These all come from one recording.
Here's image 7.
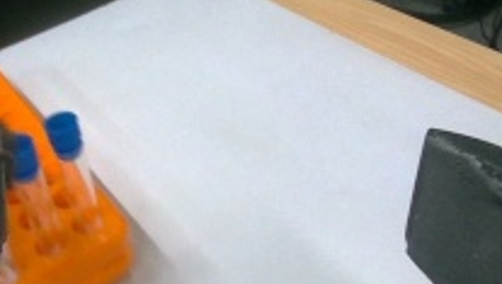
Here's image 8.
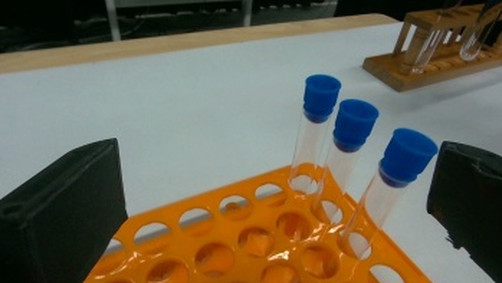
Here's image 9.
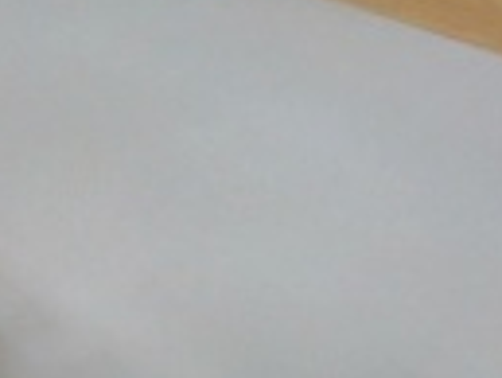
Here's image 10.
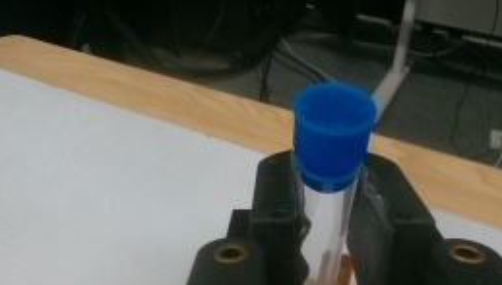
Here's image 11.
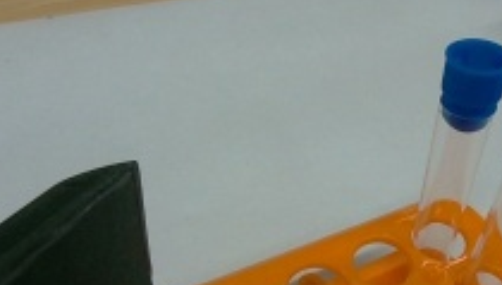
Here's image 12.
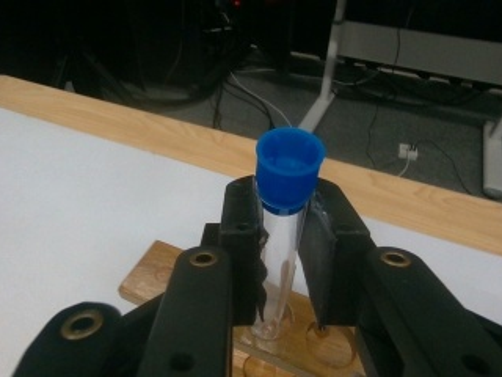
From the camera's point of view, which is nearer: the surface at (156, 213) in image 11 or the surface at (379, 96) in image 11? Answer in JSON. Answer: {"result": "surface at (156, 213) in image 11"}
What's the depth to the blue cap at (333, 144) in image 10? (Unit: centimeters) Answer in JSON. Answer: {"result_cm": 6.8}
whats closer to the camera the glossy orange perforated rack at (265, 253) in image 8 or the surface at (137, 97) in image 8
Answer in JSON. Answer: {"result": "glossy orange perforated rack at (265, 253) in image 8"}
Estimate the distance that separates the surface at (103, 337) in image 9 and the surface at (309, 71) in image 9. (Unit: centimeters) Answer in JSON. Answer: {"result_cm": 17.7}
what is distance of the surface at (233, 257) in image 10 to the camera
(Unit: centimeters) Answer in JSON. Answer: {"result_cm": 7.1}
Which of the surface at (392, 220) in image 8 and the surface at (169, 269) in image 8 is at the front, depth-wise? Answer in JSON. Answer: {"result": "surface at (169, 269) in image 8"}
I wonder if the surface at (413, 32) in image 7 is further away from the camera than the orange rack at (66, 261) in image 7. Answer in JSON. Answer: {"result": true}
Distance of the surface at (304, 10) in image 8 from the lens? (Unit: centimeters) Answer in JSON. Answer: {"result_cm": 255.2}
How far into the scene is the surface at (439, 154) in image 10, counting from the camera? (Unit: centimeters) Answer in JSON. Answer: {"result_cm": 39.4}
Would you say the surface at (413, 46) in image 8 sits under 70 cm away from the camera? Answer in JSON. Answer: {"result": true}
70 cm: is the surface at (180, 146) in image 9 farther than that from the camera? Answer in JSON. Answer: {"result": false}
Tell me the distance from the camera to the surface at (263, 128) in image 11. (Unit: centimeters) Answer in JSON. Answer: {"result_cm": 28.5}
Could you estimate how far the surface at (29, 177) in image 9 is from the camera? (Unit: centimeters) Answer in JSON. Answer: {"result_cm": 38.6}
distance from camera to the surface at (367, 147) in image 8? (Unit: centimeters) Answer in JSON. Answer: {"result_cm": 30.0}
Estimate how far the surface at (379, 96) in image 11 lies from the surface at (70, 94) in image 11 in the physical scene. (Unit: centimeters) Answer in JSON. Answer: {"result_cm": 17.4}
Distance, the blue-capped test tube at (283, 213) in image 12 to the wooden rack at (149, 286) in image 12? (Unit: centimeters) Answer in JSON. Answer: {"result_cm": 12.2}
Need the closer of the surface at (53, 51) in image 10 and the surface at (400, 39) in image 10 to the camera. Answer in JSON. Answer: {"result": "surface at (53, 51) in image 10"}
